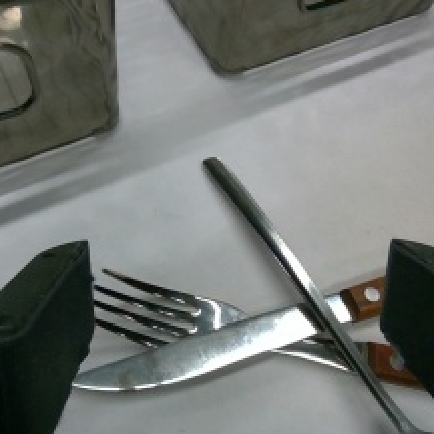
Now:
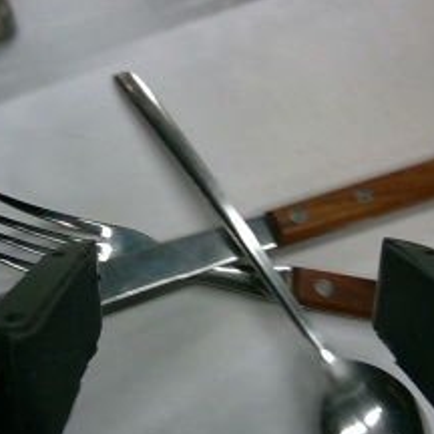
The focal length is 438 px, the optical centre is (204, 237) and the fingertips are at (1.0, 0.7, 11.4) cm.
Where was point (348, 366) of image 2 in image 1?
out of view
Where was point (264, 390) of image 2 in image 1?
out of view
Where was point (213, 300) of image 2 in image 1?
[299, 370]
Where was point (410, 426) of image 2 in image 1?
out of view
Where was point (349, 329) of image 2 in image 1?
[420, 400]
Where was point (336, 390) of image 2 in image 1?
out of view
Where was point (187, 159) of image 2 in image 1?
[269, 235]
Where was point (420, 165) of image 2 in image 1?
out of view
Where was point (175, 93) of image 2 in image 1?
[256, 176]
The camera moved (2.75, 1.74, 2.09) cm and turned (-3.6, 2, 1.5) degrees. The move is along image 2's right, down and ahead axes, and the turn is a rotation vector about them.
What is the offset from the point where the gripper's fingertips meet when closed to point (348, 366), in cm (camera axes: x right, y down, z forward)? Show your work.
In image 1: out of view, so can't triangulate
Depth by eye ≈ 13.5 cm
Right of the camera = (x - centre x) × depth / focal length = (348 - 204) × 13.5 / 438 = 4.4 cm
Down from the camera = (y - centre y) × depth / focal length = (366 - 237) × 13.5 / 438 = 4.0 cm
From the fingertips = (right, down, depth) - fingertips = (4.4, 4.0, 13.5) - (1.0, 0.7, 11.4) = (3.4, 3.3, 2.1) cm
Between the fingers? no
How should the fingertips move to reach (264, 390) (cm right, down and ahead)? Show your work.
In image 1: out of view, so can't triangulate
Depth by eye ≈ 14.1 cm
Right of the camera = (x - centre x) × depth / focal length = (264 - 204) × 14.1 / 438 = 1.9 cm
Down from the camera = (y - centre y) × depth / focal length = (390 - 237) × 14.1 / 438 = 4.9 cm
From the fingertips = (right, down, depth) - fingertips = (1.9, 4.9, 14.1) - (1.0, 0.7, 11.4) = (0.9, 4.2, 2.7) cm
Between the fingers? no
